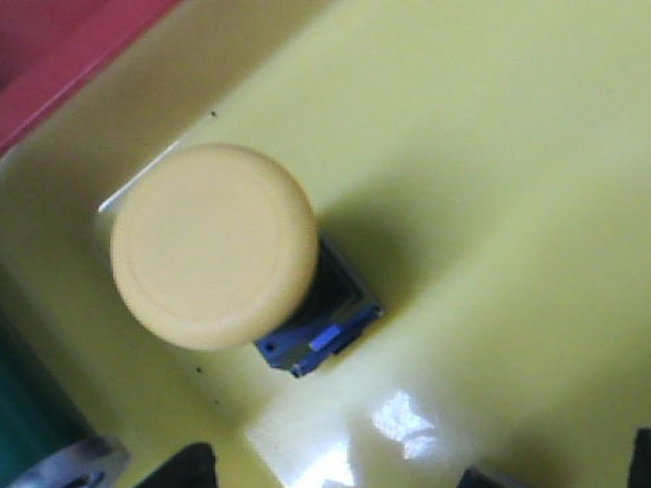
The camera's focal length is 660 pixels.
Is the smooth yellow plastic button at x=215, y=242's width under 4 inches? (Y/N)

Y

